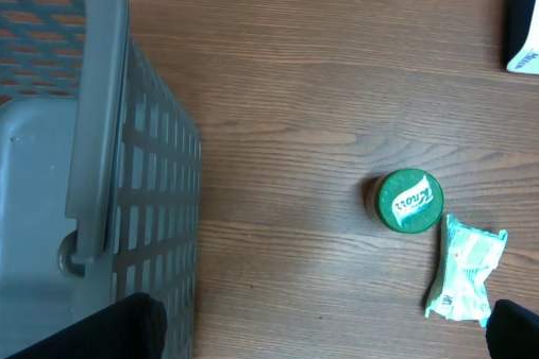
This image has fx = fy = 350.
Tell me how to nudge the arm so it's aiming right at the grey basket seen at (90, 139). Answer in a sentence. You point straight at the grey basket after moving 0.099 meters left and 0.027 meters up.
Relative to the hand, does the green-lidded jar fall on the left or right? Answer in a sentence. For alignment with the green-lidded jar, the direction of travel is right.
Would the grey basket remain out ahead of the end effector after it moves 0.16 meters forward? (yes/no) No
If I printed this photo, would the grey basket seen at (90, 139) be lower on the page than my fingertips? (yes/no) No.
